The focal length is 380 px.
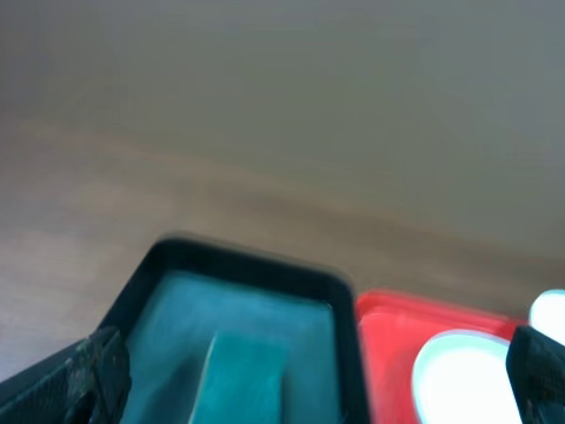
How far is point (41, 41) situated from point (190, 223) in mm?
346

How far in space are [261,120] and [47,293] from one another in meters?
0.364

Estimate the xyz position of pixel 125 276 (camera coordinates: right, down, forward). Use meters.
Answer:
(-0.141, 0.058, 0.360)

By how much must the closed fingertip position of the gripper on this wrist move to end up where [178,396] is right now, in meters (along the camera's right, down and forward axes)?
(-0.079, 0.092, 0.172)

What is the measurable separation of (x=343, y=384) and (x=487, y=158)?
0.450 meters

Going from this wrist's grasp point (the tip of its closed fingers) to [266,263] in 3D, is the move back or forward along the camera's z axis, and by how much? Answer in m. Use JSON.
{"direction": "forward", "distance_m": 0.272}

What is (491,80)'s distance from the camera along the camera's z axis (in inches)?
20.47

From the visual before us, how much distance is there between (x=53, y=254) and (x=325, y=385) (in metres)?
0.265

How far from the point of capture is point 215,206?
0.508 meters

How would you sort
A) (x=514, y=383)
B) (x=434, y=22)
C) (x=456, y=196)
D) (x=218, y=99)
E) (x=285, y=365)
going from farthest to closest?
(x=456, y=196) > (x=218, y=99) > (x=434, y=22) > (x=285, y=365) > (x=514, y=383)

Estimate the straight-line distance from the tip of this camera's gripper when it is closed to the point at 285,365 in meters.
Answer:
0.231

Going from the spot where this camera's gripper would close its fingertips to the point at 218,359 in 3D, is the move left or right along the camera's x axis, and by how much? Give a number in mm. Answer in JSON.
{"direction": "left", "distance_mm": 51}

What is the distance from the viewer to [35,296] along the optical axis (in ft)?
1.040

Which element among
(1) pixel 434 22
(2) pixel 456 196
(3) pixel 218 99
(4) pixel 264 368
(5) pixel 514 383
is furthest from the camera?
(2) pixel 456 196

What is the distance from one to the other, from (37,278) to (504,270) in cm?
58.5

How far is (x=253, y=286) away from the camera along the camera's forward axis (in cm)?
37.5

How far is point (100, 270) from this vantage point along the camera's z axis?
0.358 meters

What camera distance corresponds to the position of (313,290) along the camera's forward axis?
0.375 m

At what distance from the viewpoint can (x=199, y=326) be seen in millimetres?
324

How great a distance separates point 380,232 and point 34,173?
1.472 ft

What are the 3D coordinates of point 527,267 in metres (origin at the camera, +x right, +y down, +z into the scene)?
(0.398, 0.091, 0.582)

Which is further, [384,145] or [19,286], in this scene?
[384,145]

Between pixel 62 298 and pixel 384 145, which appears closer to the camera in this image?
pixel 62 298

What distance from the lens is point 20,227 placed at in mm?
381

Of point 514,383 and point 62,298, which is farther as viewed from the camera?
point 62,298

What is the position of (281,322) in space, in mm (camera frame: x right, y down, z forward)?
(0, 100, 349)

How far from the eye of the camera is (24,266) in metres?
0.341
